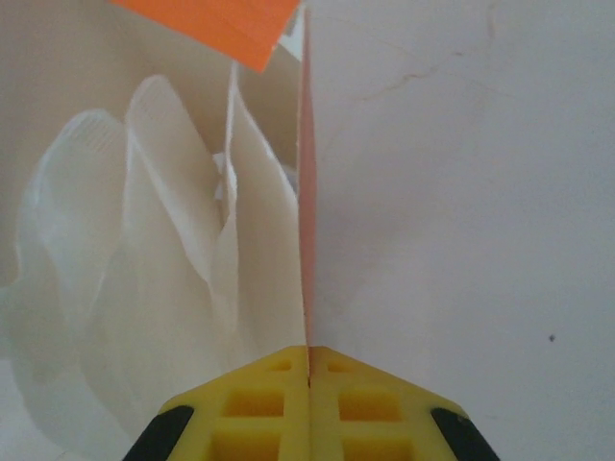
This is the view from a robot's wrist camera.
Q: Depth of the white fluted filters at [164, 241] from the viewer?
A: approximately 0.20 m
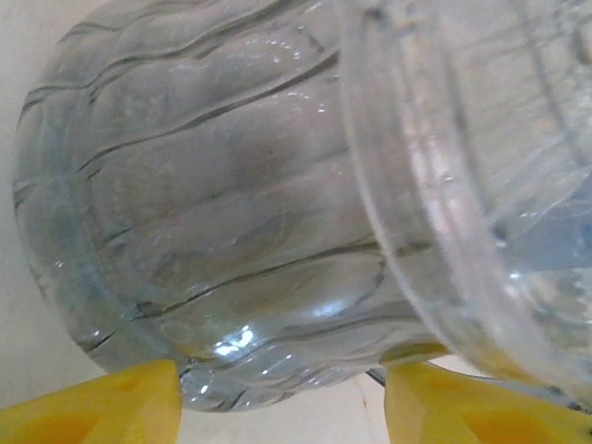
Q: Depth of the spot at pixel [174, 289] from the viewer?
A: approximately 0.09 m
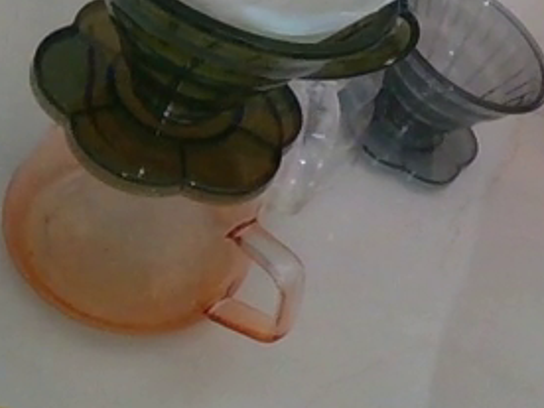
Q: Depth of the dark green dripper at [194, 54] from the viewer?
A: approximately 0.22 m
